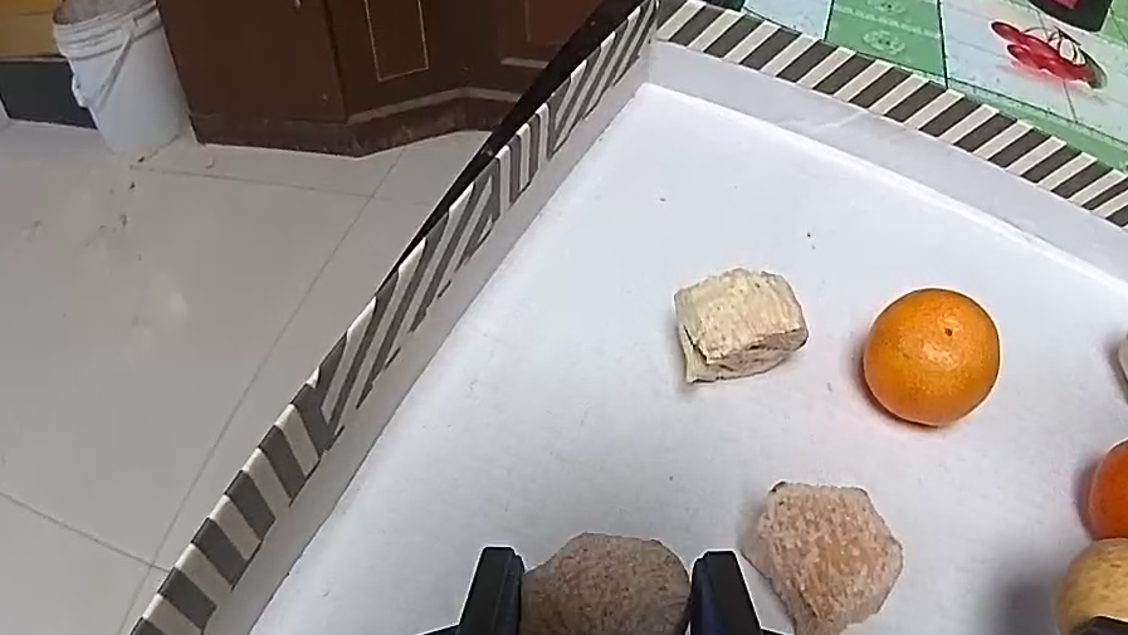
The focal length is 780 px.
To set a block down between the brighter orange at (931, 350) and the pale chunk at (742, 322) in the image, which side of the brighter orange at (931, 350) should it go on, right or left? Answer: left
Want the brighter orange at (931, 350) farther from the image centre? Push it from which side, left or right? Answer: left
If the rough tan chunk at (819, 543) were knocked straight sideways toward the farther of the photo's left and right edges, which edge would it head for, left or right? Answer: left
Would swinging the camera right bring the pale chunk at (742, 322) closer to the middle of the image? Answer: yes
